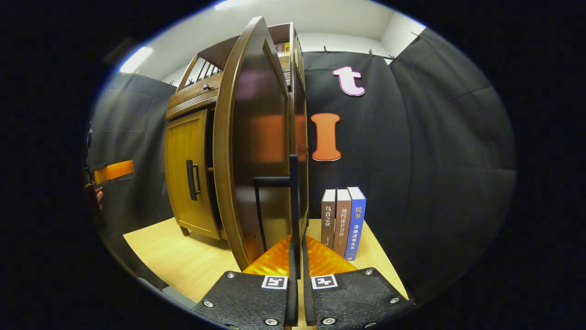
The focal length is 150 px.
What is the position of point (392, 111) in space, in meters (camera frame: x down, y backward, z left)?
(-0.425, -0.736, -0.646)

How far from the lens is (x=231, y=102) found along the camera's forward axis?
8.7cm

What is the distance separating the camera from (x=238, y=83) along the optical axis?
9.1cm

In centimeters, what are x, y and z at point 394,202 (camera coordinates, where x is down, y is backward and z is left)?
(25.4, -76.9, -65.9)

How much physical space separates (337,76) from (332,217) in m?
0.97

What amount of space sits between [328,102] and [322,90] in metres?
0.11

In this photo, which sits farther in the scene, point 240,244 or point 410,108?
point 410,108

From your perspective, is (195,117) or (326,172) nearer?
(195,117)

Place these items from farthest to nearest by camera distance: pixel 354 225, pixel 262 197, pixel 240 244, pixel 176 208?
pixel 176 208
pixel 354 225
pixel 262 197
pixel 240 244

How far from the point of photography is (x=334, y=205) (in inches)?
14.72

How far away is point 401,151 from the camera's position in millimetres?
740

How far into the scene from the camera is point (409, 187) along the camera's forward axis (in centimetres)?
74.0

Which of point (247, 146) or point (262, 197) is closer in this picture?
point (247, 146)

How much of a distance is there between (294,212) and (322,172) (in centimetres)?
76.7

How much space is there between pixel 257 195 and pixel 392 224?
1.04 metres

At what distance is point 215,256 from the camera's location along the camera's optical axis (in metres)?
0.41

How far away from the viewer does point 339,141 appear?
0.82 meters

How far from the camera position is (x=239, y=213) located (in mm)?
99

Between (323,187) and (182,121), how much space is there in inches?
32.17

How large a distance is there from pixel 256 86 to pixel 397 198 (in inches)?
39.63

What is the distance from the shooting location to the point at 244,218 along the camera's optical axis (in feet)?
0.35

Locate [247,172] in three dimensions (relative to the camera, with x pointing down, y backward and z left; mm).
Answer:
(4, -121, 40)

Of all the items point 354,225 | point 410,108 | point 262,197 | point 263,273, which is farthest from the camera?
point 410,108
